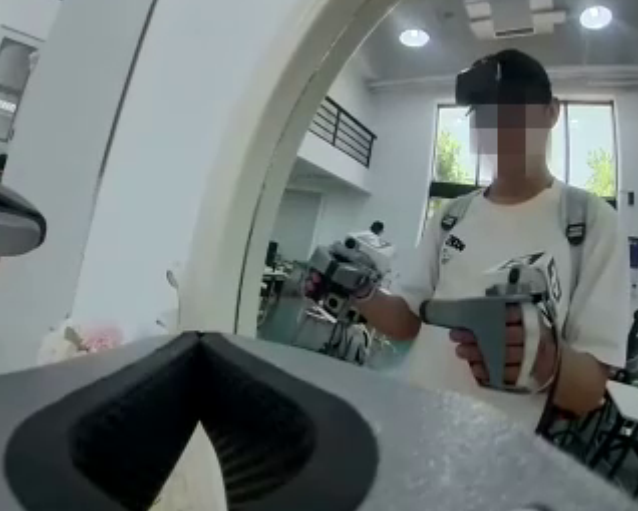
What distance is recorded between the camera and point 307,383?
0.077m

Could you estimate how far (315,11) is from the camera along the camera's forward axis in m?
0.220

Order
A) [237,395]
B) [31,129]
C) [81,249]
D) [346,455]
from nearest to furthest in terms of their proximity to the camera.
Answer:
[346,455] → [237,395] → [31,129] → [81,249]

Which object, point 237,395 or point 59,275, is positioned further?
point 59,275

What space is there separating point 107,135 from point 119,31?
304 millimetres

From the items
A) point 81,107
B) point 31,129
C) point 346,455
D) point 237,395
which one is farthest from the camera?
point 81,107

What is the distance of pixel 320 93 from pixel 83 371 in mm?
296

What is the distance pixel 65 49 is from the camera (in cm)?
44.6

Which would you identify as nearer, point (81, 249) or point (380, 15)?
point (380, 15)

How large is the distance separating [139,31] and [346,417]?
95.5 centimetres

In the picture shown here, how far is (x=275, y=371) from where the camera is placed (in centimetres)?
8.2

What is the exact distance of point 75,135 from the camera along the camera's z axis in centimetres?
54.1

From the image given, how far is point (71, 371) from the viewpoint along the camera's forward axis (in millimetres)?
59

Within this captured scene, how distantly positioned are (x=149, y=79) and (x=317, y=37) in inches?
19.64

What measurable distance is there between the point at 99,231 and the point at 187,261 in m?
0.484

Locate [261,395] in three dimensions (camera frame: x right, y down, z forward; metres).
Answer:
(-0.013, 0.036, 0.076)

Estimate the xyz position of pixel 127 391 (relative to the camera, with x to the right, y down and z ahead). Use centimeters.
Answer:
(-4.1, 3.4, 6.0)

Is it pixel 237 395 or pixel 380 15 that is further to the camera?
pixel 380 15

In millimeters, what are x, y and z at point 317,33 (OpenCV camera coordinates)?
(12, -193, 232)

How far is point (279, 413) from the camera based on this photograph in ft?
0.237

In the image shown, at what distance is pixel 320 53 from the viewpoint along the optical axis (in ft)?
0.808

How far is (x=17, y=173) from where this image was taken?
0.450 metres

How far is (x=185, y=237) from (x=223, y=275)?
0.085m
